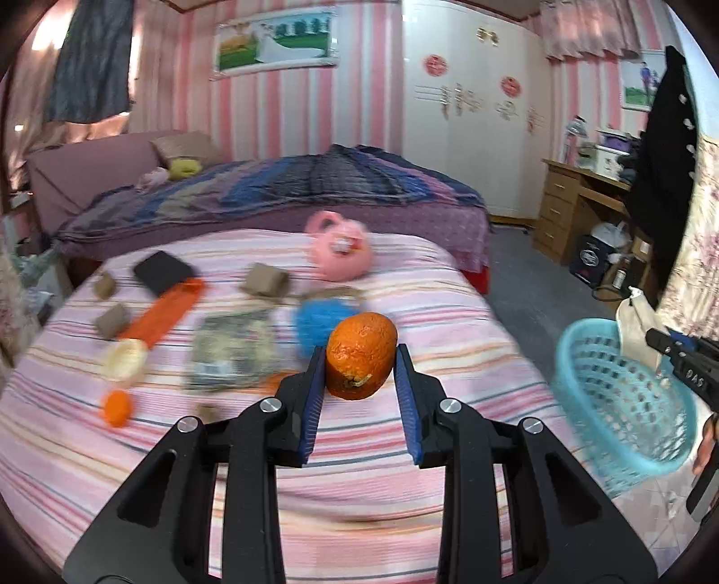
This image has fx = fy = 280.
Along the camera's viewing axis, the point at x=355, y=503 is 0.138 metres out.
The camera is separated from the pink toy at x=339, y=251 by 0.350 metres.
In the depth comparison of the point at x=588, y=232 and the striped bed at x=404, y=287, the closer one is the striped bed at x=404, y=287.
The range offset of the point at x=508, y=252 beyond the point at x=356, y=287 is 1.453 metres.
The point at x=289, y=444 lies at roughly 0.063 metres from the camera.
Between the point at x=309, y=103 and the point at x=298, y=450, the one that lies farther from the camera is the point at x=309, y=103.
